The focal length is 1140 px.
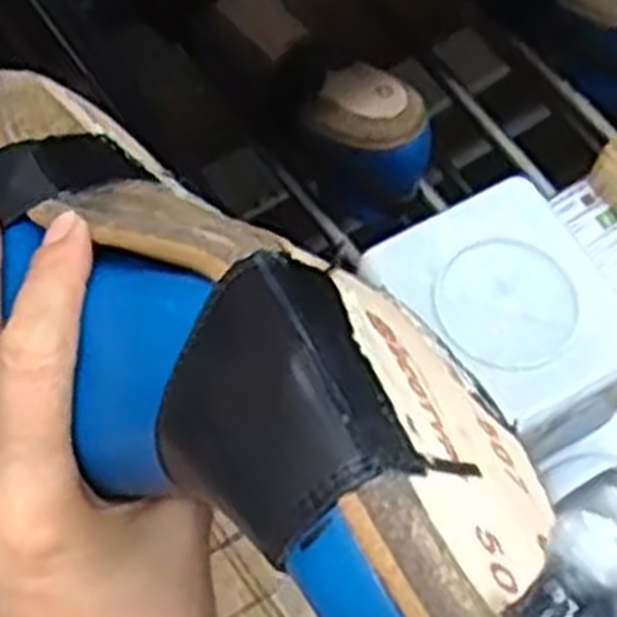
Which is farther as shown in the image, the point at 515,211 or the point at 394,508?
the point at 515,211

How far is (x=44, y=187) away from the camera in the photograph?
0.304 metres

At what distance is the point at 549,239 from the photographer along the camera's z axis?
528 millimetres

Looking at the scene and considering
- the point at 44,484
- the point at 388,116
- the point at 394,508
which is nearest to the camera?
the point at 394,508

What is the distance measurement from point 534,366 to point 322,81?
256mm

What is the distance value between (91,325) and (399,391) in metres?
0.082

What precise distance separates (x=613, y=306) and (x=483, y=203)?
77 millimetres

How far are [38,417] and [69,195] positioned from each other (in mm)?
70

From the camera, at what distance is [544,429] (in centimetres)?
49.3

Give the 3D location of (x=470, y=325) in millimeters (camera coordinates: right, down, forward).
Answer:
(71, 7, 500)

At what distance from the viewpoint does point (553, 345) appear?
0.502 meters

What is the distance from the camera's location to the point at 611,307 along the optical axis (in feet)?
1.683

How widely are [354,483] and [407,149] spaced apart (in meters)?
0.502

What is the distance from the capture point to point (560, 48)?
2.531 ft

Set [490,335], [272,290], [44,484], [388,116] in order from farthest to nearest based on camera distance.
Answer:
[388,116] > [490,335] > [44,484] > [272,290]

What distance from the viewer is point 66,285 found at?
26.7cm

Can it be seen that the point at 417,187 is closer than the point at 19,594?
No

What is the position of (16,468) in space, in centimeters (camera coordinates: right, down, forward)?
(-6.7, 3.7, 26.0)

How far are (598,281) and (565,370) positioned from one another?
0.049m

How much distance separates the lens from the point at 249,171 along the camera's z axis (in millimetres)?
720

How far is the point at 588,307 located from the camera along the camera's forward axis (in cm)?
51.2

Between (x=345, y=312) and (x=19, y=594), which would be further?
(x=19, y=594)

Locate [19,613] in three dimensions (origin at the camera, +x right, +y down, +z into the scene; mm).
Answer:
(-70, 74, 271)
